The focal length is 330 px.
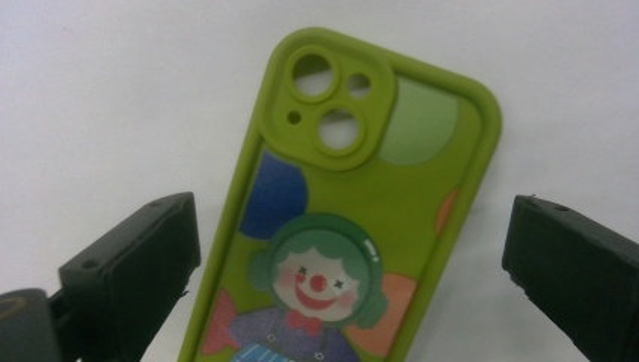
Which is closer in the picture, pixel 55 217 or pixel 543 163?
pixel 543 163

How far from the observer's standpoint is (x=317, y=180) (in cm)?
10.8

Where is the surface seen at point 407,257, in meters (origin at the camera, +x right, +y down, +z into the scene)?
(0.030, 0.025, 0.109)

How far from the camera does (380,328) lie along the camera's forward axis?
0.372ft

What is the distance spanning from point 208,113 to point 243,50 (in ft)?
0.086

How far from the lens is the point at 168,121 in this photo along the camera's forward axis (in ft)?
0.406

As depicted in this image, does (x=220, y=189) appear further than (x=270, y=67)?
Yes

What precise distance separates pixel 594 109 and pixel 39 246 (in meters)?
0.217

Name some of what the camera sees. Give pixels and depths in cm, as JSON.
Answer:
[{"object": "green phone case", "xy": [421, 187], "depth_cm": 10.6}]

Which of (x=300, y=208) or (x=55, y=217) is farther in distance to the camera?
(x=55, y=217)

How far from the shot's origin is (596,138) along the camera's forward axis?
0.110 meters

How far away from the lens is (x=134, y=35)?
120mm

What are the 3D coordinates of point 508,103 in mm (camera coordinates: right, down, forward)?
(65, -26, 111)

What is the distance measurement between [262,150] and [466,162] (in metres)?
0.066

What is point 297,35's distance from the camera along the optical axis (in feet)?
0.335

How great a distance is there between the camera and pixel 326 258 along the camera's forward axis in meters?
0.111

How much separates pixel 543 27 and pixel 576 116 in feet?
0.104

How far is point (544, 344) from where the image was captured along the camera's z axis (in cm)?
12.2
